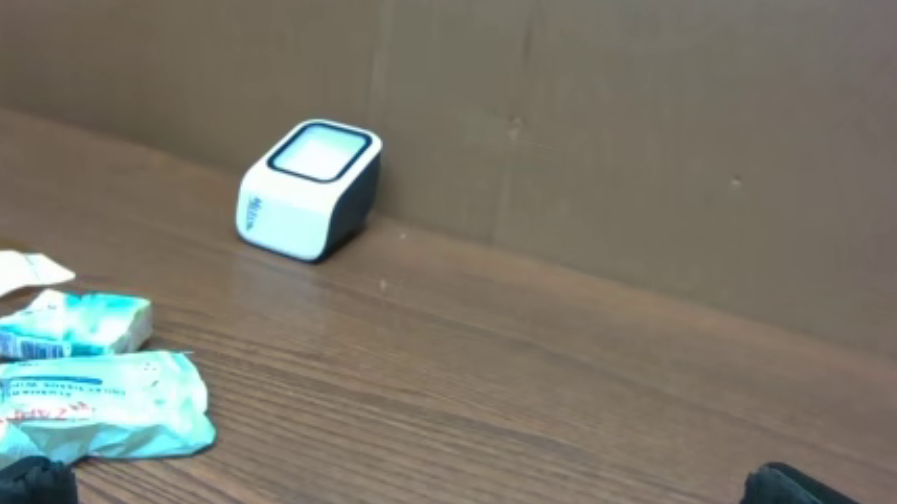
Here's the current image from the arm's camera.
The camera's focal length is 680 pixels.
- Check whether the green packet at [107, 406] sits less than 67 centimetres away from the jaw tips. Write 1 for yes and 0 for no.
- 1
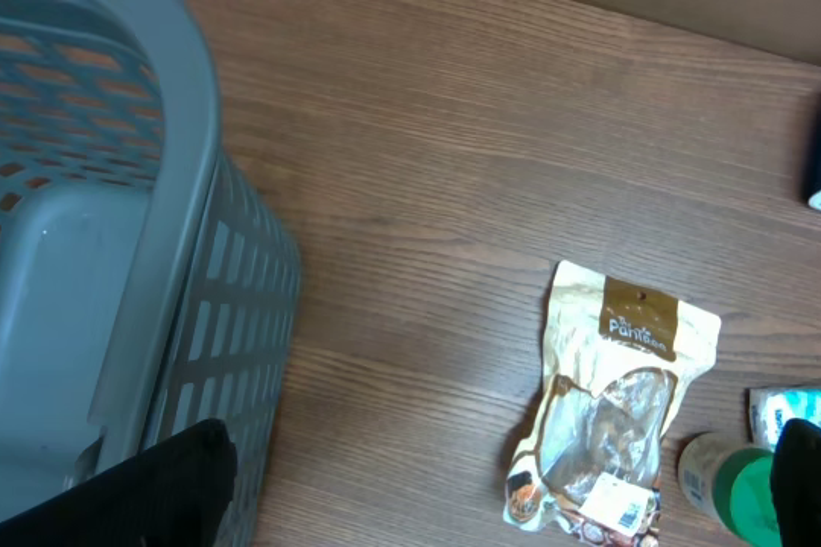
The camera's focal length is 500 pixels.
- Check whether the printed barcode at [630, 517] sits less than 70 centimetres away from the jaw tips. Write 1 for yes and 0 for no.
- 1
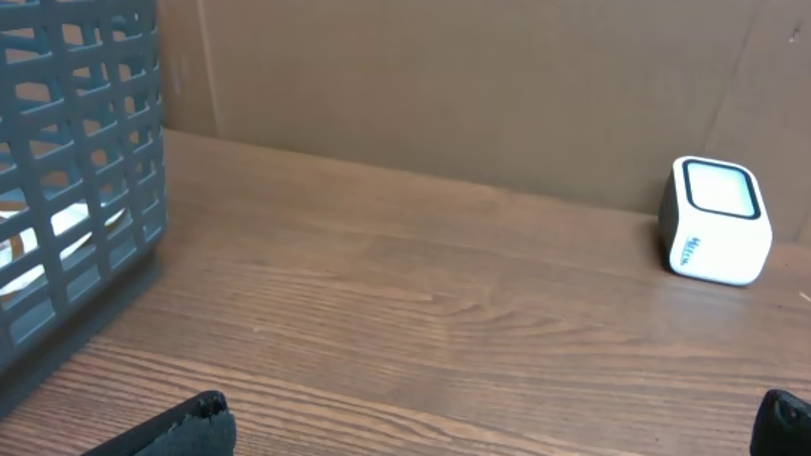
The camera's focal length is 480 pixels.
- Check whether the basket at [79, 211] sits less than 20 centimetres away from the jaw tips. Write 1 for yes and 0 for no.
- 0
